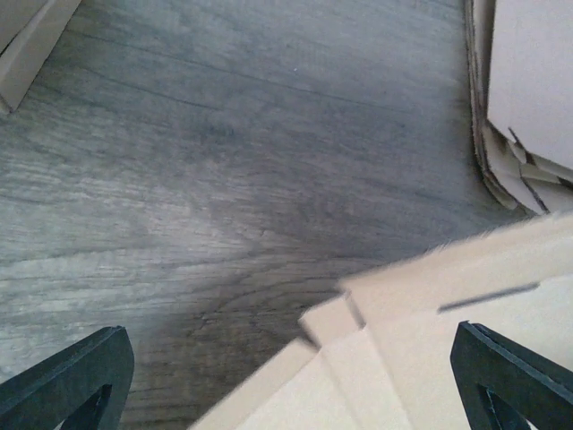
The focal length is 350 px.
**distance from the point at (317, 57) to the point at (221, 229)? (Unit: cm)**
Approx. 17.1 centimeters

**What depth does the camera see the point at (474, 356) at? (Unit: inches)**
Approx. 3.3 inches

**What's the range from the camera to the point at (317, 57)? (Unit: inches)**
Approx. 11.8 inches

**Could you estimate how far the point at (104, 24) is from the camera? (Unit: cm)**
Approx. 23.6 centimeters

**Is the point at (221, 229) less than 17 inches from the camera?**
Yes

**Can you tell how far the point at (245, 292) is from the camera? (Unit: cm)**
Approx. 24.7 centimeters

